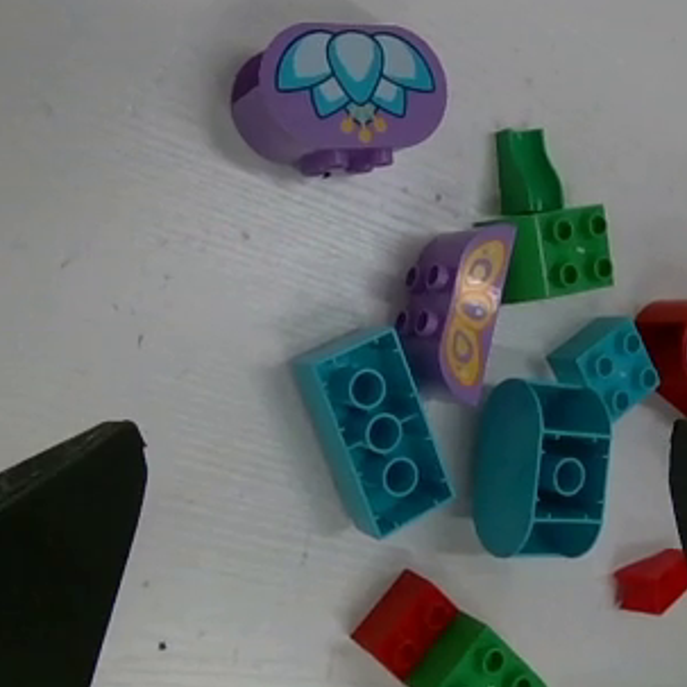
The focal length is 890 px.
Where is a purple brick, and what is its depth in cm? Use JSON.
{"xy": [456, 280], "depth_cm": 29.3}
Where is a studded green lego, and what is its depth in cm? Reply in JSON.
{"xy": [470, 676], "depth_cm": 29.2}
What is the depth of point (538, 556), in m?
0.319
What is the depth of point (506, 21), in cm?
33.5
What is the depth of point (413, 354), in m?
0.301
